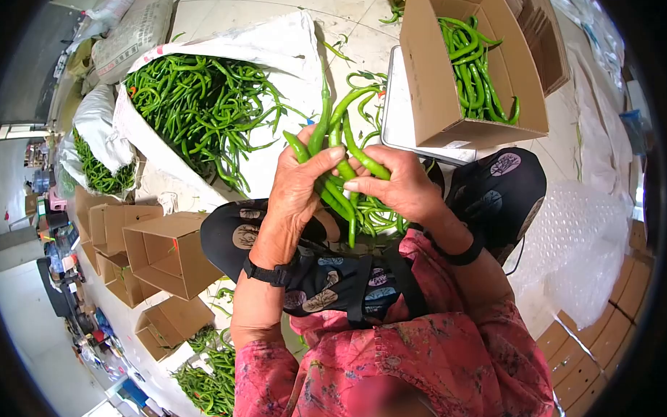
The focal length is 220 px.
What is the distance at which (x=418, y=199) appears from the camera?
23.5cm

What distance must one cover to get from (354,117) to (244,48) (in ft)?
1.330

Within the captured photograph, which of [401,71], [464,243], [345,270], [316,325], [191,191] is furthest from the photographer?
[191,191]

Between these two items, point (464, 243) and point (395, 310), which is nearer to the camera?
point (464, 243)

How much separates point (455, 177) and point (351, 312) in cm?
38.4

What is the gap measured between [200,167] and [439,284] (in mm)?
797

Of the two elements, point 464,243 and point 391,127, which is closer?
point 464,243

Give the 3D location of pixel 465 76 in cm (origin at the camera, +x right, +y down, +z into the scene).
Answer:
(27.7, -26.5, 33.8)

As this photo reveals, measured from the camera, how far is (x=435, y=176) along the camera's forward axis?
2.079 ft

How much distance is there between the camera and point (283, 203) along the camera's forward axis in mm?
259

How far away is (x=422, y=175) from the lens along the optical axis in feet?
0.772

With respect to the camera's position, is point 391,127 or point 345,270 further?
point 391,127

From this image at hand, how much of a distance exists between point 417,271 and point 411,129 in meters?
0.386

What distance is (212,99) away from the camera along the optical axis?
0.686 metres

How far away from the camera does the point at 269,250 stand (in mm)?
280

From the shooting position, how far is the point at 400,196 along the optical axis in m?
0.242

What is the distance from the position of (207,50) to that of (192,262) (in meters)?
0.631

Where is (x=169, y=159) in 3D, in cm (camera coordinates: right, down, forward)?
(-52.1, -15.3, 55.8)

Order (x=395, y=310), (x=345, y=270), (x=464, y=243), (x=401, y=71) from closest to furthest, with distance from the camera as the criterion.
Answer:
1. (x=464, y=243)
2. (x=395, y=310)
3. (x=345, y=270)
4. (x=401, y=71)

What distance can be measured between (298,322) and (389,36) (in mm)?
905

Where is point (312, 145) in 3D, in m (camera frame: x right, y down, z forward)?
(-0.024, -0.073, 0.254)

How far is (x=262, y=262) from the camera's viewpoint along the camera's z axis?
282 millimetres

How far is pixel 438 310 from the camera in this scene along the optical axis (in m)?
0.317
